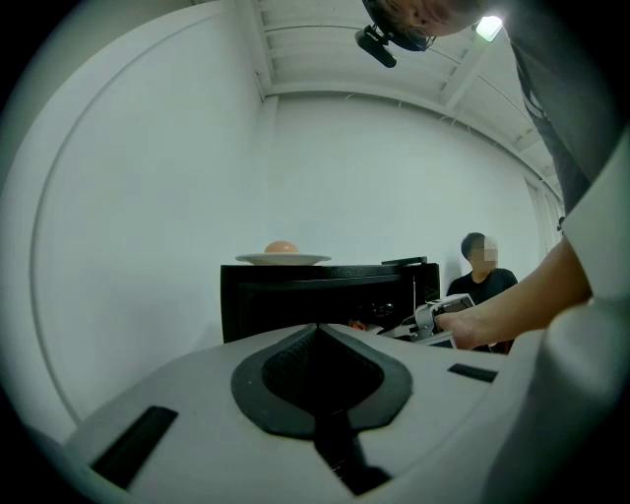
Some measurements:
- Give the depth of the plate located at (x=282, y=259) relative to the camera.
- It's 180 mm away.
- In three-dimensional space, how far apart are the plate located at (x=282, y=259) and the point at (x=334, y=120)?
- It comes to 1495 mm.
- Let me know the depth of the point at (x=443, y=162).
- It's 1059 mm away.
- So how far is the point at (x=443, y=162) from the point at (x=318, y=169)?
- About 1247 mm, straight-line.
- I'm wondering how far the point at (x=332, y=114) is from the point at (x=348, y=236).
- Around 1165 mm, point to point.
